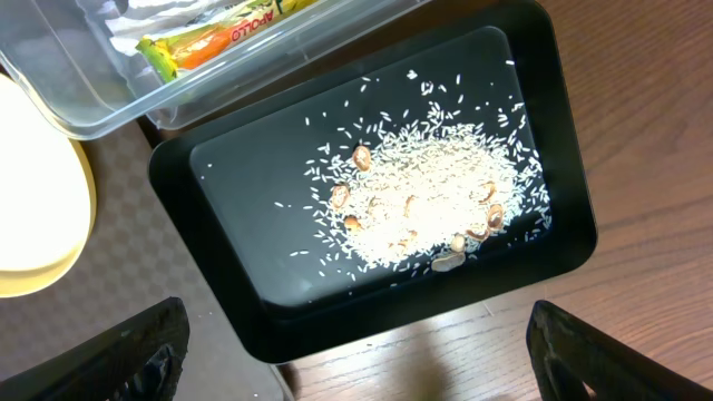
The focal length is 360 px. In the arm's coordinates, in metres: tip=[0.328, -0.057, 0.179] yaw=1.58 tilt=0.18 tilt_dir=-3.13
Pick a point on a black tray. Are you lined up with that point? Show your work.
Black tray: pixel (226, 168)
Going straight down, the gripper lands at: (355, 183)
Offset right in the picture ≈ -0.098 m
Offset up in the picture ≈ 0.010 m
Picture right, in the arm's axes = (cos(yaw), sin(yaw)) = (cos(1.58), sin(1.58)) = (-0.009, 1.000)
Picture up, in the arm's axes = (-sin(yaw), cos(yaw)) = (-1.000, -0.009)
Move = offset right × picture right + offset up × picture up = -0.098 × (-0.009, 1.000) + 0.010 × (-1.000, -0.009) = (-0.009, -0.098) m
New position = tip + move = (0.328, -0.057) + (-0.009, -0.098) = (0.319, -0.155) m
Length of the move = √((-0.009)² + (-0.098)²) = 0.098 m
Lined up (within 0.02 m)? 0.098 ≥ 0.02, so no
